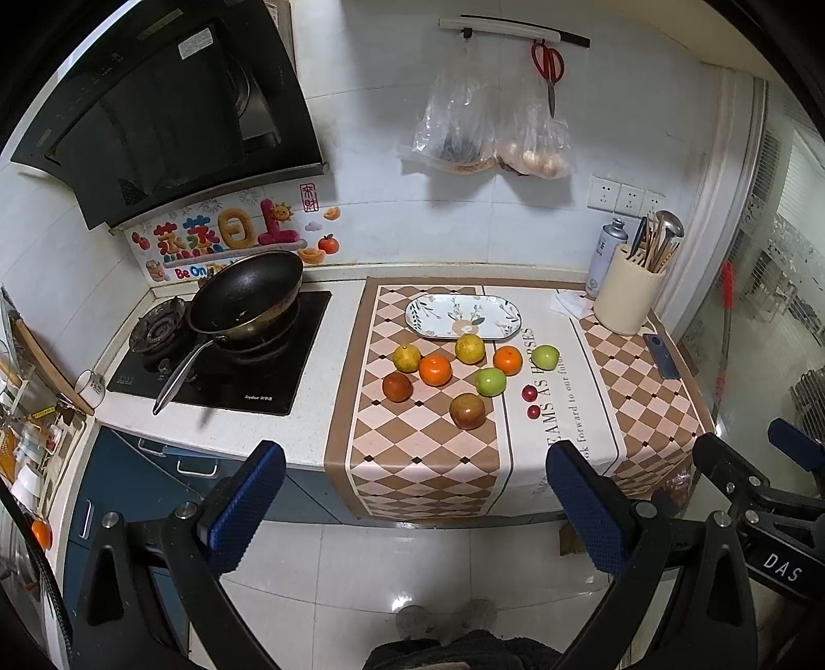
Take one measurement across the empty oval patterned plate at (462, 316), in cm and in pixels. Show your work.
Physical size ~ 28.3 cm
Edge pixels: (404, 315), (521, 318)
Size in the image = sqrt((521 - 404)**2 + (318 - 315)**2) = 117 px
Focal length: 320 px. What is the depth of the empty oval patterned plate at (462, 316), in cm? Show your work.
Distance = focal length * physical size / size in the image = 320 * 28.3 / 117 = 77.4 cm
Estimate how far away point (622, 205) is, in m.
0.67
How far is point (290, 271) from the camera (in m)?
0.72
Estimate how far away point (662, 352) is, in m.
0.66
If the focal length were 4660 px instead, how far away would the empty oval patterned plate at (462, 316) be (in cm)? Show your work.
Distance = focal length * physical size / size in the image = 4660 * 28.3 / 117 = 1127.2 cm
